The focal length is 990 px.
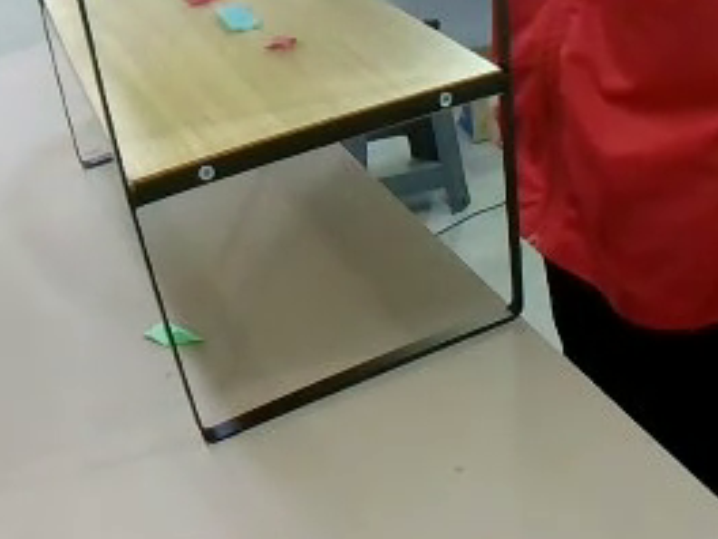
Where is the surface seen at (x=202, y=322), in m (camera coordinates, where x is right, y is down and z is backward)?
(-0.103, 0.034, -0.639)

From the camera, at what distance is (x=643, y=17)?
1.938 feet

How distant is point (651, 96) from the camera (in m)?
0.616

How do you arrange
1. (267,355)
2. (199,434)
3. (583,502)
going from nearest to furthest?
(583,502), (199,434), (267,355)

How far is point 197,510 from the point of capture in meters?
0.499

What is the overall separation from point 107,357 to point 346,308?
0.158 metres

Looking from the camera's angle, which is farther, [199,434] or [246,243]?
[246,243]

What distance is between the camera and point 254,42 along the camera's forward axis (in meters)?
0.590

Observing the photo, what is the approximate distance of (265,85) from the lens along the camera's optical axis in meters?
0.531

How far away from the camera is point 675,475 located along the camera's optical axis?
46.9 cm

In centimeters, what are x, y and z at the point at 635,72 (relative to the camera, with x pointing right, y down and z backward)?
(17.7, -13.1, -61.5)

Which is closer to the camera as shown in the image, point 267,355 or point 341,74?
point 341,74

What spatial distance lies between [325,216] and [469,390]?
9.14 inches

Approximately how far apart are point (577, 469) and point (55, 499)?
0.284 m

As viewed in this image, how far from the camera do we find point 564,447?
0.499m

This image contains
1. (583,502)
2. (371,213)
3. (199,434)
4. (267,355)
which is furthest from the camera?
(371,213)

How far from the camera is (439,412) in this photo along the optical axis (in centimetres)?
53.5

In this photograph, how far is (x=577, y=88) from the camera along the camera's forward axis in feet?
2.173

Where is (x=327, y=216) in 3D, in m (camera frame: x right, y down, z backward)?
(-0.024, -0.039, -0.732)

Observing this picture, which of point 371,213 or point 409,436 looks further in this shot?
point 371,213

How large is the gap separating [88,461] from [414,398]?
0.625 ft

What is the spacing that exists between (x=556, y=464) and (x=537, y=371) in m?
0.075

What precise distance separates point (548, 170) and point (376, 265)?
0.561 ft
